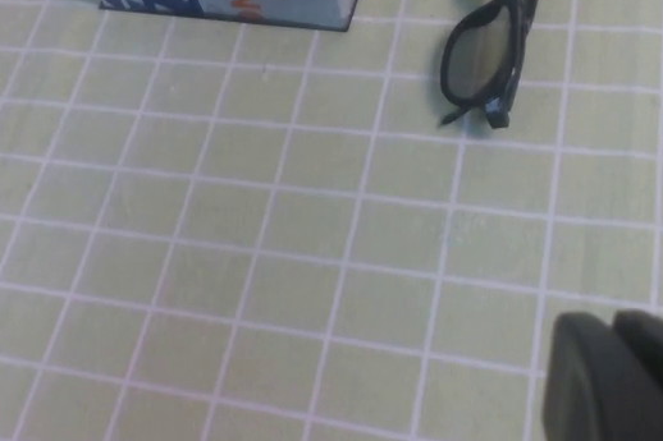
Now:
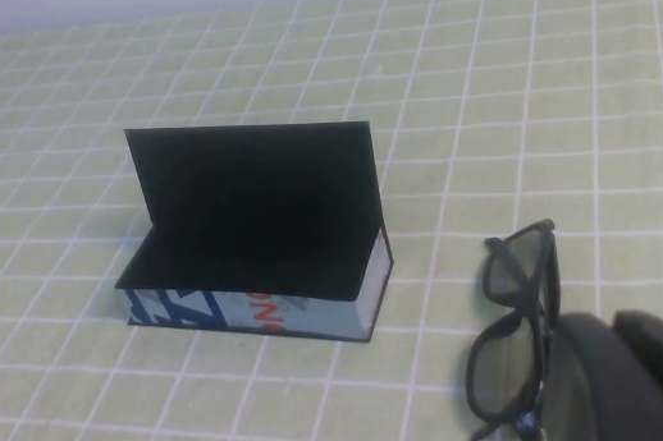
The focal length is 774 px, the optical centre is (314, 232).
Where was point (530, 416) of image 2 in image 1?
[498, 101]
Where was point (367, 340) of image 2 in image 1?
[346, 29]
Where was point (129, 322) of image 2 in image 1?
[100, 6]
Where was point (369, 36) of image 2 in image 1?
out of view
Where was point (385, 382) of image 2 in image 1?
[363, 70]
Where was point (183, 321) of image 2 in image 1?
[157, 6]
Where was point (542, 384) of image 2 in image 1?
[514, 70]
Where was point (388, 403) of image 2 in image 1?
[365, 89]
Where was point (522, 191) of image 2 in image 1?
out of view
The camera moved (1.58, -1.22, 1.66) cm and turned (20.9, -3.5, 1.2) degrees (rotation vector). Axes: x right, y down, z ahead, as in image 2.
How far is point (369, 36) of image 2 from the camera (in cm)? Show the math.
Match in image 1: out of view, so can't triangulate
Estimated depth ≈ 71.4 cm
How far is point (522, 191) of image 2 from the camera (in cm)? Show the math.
Match in image 1: out of view, so can't triangulate
Estimated depth ≈ 50.4 cm
